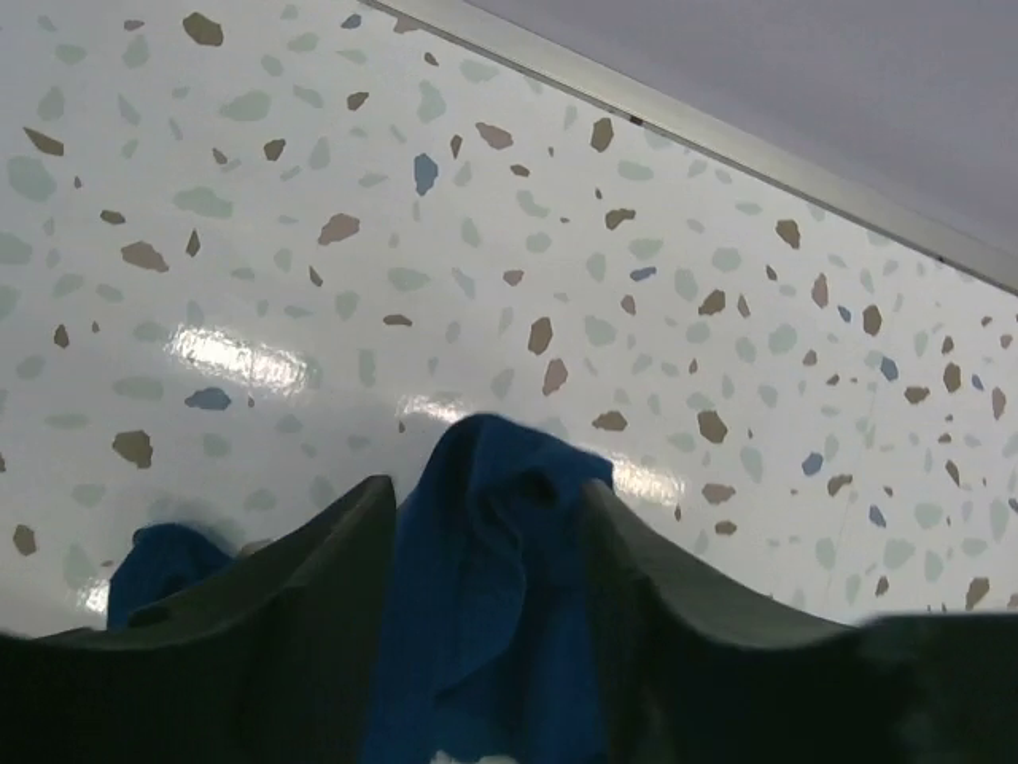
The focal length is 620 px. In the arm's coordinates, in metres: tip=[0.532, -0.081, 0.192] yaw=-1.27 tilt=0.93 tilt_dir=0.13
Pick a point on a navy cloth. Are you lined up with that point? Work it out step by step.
Navy cloth: pixel (170, 557)
Where the gripper would land if lowered straight down: (423, 459)
Gap right in the picture: about -0.113 m
Gap up in the picture: about -0.044 m
Picture right, in the arm's axes = (cos(yaw), sin(yaw)) = (cos(-1.27), sin(-1.27)) = (0.296, -0.955)
Picture up, in the arm's axes = (-sin(yaw), cos(yaw)) = (0.955, 0.296)
Move = gap right * picture right + gap up * picture up = -0.113 * (0.296, -0.955) + (-0.044) * (0.955, 0.296) = (-0.075, 0.095) m
Target = tip + move = (0.532, -0.081) + (-0.075, 0.095) = (0.457, 0.014) m
Length of the move = sqrt((-0.075)^2 + 0.095^2) = 0.121 m
Lined up (within 0.02 m)? 0.121 >= 0.02, so no
